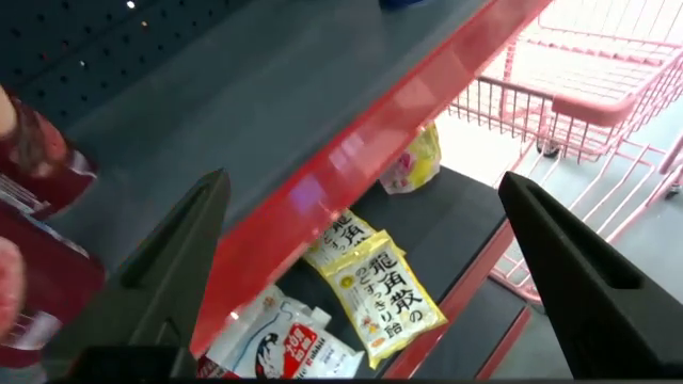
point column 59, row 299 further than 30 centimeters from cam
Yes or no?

No.

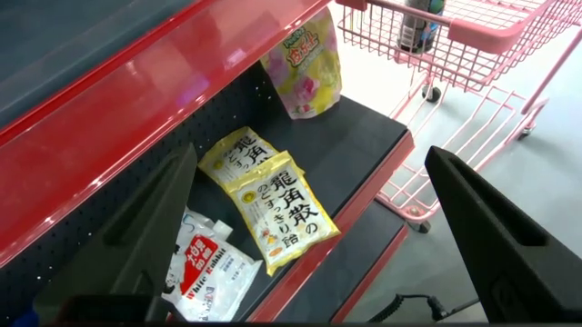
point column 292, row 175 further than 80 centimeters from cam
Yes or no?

No.

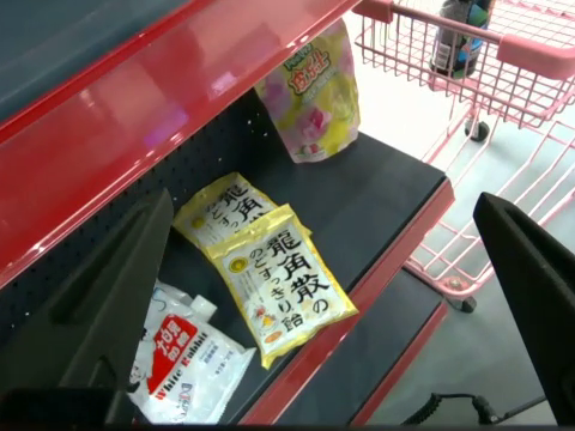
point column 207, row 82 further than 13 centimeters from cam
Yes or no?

Yes.

